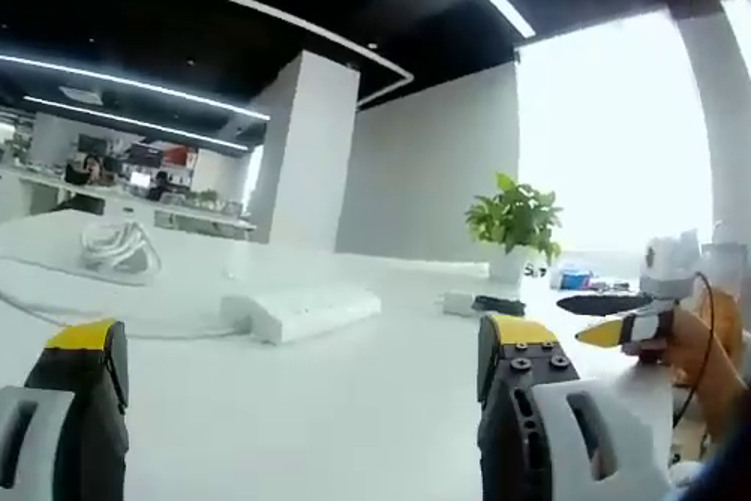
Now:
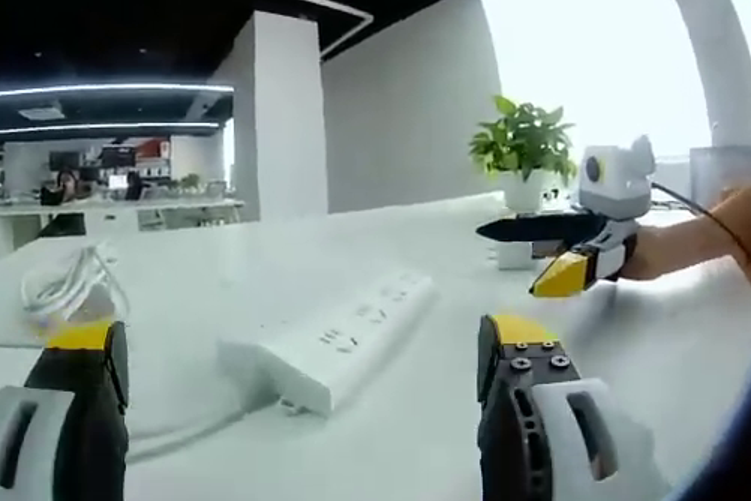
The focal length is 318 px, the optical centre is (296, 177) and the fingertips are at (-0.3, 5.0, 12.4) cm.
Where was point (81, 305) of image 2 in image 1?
[126, 259]
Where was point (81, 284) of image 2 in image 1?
[127, 245]
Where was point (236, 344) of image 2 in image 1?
[235, 297]
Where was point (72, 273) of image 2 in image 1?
[121, 236]
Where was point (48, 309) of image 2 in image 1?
[102, 254]
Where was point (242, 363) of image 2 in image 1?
[236, 310]
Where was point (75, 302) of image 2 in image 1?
[122, 255]
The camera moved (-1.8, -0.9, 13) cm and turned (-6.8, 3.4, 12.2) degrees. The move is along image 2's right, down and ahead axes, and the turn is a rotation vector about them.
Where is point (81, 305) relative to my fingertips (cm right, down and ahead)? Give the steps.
In image 1: (126, 259)
Lens distortion: too large to triangulate
Depth by eye ≈ 21.4 cm
Right of the camera ≈ -18.8 cm
Down from the camera ≈ 11.2 cm
From the fingertips = (right, down, depth) − fingertips = (-18.8, 11.2, 21.4) − (-0.3, 5.0, 12.4) = (-18.5, 6.2, 9.0) cm
Between the fingers? no
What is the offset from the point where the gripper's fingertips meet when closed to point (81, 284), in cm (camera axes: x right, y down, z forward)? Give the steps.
In image 1: (127, 245)
Lens distortion: too large to triangulate
Depth by eye ≈ 23.5 cm
Right of the camera ≈ -20.1 cm
Down from the camera ≈ 10.0 cm
From the fingertips = (right, down, depth) − fingertips = (-20.1, 10.0, 23.5) − (-0.3, 5.0, 12.4) = (-19.8, 5.0, 11.1) cm
Between the fingers? no
